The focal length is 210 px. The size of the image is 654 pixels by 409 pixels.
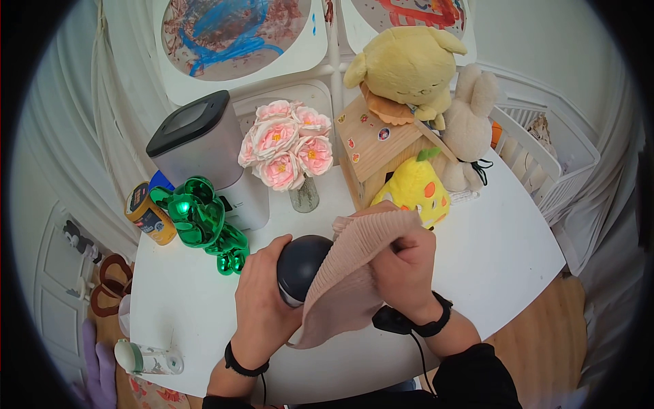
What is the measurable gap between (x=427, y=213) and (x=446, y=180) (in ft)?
0.506

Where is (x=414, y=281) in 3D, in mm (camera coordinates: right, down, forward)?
(77, 76, 176)

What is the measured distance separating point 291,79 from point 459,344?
26.55 inches

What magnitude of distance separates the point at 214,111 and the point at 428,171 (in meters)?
0.398

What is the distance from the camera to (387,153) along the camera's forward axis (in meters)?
0.357

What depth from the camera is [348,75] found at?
306 mm

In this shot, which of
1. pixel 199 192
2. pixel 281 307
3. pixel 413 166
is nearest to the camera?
pixel 281 307

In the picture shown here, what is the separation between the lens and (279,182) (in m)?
0.370

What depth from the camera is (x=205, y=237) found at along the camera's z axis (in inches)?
12.89

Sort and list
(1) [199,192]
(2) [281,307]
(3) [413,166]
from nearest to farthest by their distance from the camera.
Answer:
(2) [281,307]
(1) [199,192]
(3) [413,166]

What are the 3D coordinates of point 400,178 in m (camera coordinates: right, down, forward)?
(0.128, -0.040, 0.378)

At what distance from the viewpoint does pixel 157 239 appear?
1.553 feet

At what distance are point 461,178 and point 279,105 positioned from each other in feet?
1.522

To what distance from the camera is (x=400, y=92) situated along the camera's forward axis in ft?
0.898

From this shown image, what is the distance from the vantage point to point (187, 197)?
29.3 cm

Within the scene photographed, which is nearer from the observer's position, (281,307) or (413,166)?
(281,307)

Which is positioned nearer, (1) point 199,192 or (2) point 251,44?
(1) point 199,192

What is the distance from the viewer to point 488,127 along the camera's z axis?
1.133 feet

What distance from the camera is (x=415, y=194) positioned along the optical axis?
14.43 inches

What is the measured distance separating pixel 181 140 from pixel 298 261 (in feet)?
0.921

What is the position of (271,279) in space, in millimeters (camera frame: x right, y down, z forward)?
(-64, 83, 202)

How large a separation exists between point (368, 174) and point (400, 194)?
7.1 cm
